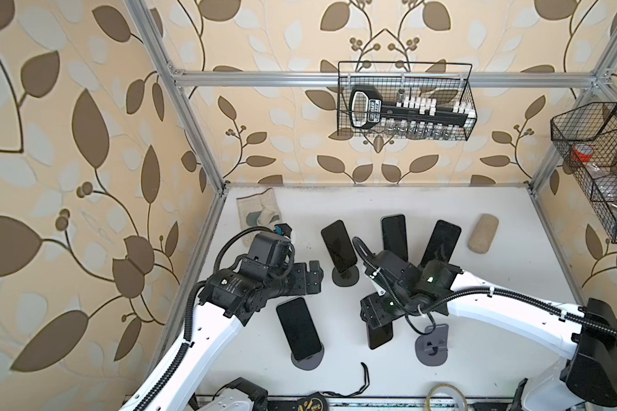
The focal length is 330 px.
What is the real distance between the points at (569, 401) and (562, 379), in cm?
8.1
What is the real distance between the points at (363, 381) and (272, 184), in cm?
76.0
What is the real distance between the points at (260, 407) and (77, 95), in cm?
71.4
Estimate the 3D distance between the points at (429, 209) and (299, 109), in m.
0.557
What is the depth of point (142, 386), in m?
0.420
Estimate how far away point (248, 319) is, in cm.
51.0
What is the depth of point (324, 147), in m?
1.126
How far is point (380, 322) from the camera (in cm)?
67.5
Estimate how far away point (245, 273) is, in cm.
55.5
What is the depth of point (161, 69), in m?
0.898
